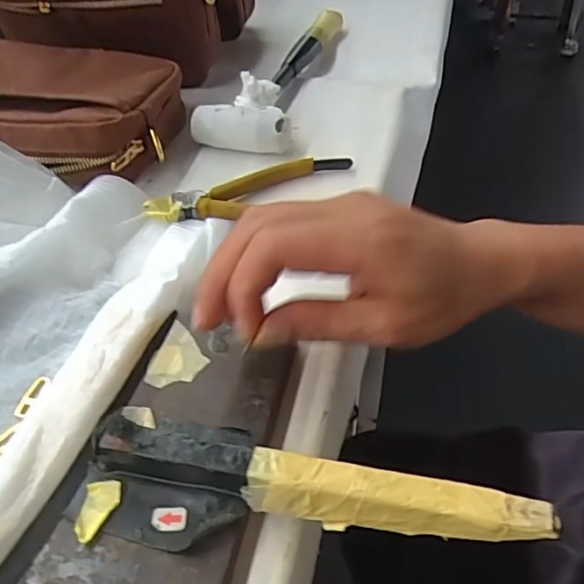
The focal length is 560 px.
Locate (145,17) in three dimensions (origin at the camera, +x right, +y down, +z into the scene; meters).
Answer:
(-0.116, -0.216, 0.440)

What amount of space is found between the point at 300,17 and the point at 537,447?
2.165 ft

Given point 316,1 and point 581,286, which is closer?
point 581,286

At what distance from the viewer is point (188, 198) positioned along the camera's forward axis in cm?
36.6

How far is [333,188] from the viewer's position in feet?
1.336

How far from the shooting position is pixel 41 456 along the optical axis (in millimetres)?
228

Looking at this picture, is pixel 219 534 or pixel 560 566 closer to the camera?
pixel 219 534

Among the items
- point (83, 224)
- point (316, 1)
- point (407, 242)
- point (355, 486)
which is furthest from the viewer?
point (316, 1)

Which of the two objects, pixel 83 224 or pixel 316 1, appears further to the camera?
pixel 316 1

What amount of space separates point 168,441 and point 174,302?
9.9cm

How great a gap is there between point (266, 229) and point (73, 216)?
0.151m

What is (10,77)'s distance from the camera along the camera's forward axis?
1.439ft

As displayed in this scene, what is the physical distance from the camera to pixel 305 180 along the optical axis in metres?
0.402

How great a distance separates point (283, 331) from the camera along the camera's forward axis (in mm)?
241

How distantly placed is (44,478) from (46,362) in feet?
0.239

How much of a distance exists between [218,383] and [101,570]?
0.300 feet

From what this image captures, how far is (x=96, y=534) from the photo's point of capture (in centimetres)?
22.0

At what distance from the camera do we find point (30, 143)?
0.376 metres

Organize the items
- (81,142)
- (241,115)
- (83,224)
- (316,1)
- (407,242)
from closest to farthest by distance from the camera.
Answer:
(407,242), (83,224), (81,142), (241,115), (316,1)

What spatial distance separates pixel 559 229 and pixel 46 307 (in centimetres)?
28.4

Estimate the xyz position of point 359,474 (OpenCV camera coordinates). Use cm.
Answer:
(2.5, 6.8, 20.8)

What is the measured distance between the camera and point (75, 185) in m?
0.392

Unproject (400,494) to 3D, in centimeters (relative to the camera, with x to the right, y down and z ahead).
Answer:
(3.9, 7.3, 20.2)
